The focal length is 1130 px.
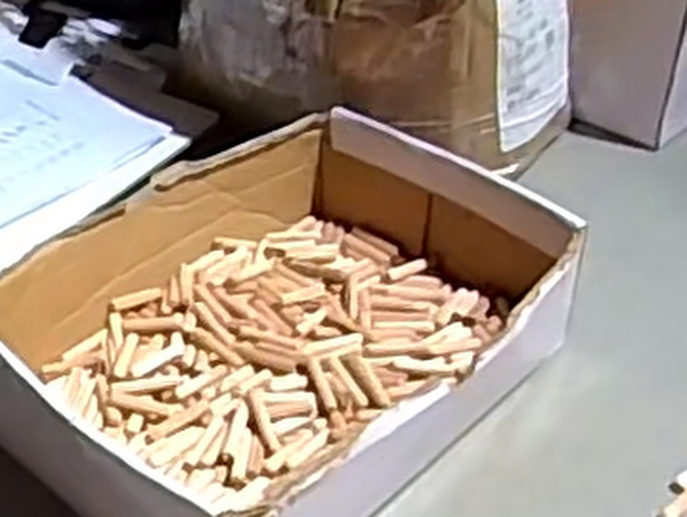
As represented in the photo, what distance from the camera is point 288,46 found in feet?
2.016

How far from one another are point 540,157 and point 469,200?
161mm

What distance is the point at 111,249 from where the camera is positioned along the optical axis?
52.8 cm

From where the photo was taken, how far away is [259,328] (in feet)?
1.724

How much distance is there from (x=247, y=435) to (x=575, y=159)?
317mm

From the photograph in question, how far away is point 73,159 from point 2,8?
0.208m

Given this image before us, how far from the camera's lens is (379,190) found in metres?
0.596

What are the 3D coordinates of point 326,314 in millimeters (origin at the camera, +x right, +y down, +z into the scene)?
(-9, 26, 541)

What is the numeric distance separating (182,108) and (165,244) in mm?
160

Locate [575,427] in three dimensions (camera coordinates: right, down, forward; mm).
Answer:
(100, 74, 518)

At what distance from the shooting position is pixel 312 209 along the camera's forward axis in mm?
620

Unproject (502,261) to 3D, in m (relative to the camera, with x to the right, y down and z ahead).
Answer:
(0.076, 0.001, 0.561)

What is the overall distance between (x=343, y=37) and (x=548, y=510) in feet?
0.843

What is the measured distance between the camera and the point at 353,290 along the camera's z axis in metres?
0.563

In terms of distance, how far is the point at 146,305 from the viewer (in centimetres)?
53.2

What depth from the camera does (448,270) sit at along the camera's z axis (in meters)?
0.584

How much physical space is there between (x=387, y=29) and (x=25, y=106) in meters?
0.244

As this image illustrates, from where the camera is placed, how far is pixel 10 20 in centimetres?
77.1
